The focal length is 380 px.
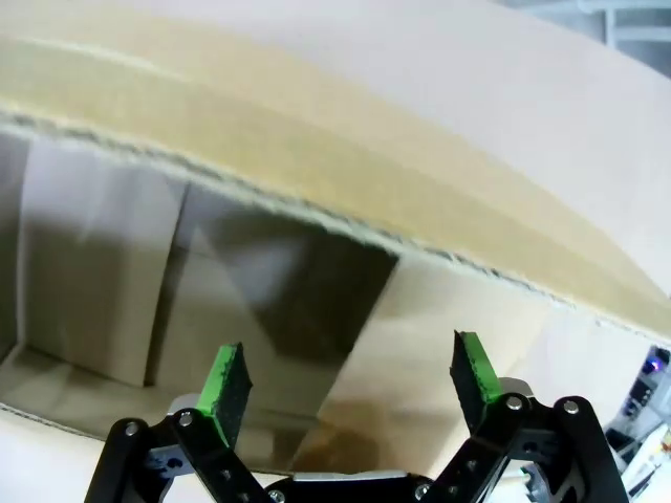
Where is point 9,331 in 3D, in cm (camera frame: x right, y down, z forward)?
(-26.7, 5.9, 22.6)

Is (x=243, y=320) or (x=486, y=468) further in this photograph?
(x=243, y=320)

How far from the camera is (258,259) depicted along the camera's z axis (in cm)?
26.0

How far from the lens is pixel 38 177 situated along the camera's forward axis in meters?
0.198

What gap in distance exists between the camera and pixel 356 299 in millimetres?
290

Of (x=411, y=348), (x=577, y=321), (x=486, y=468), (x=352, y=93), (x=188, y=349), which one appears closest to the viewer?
(x=486, y=468)

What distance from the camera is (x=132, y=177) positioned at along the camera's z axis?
0.218 m

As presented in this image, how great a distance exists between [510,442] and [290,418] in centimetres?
26.5

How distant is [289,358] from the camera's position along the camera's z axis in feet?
0.972

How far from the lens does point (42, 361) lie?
23.7 centimetres

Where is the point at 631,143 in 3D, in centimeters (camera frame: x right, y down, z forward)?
(31.8, -12.5, 31.1)

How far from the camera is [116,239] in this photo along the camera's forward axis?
0.229m

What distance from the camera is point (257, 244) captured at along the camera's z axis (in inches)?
10.07

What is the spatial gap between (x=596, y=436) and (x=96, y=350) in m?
0.311

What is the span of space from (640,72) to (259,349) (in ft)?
1.555

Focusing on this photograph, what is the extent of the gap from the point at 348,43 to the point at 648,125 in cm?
35.7

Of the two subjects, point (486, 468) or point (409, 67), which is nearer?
point (486, 468)

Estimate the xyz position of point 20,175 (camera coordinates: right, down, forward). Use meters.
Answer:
(-0.216, -0.057, 0.193)

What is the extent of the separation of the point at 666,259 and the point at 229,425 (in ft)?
1.938

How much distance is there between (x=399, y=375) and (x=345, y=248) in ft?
0.356

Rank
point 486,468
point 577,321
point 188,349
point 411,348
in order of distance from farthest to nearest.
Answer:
point 577,321 > point 188,349 > point 411,348 > point 486,468

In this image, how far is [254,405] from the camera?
30.5 centimetres

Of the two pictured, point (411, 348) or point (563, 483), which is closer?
point (563, 483)
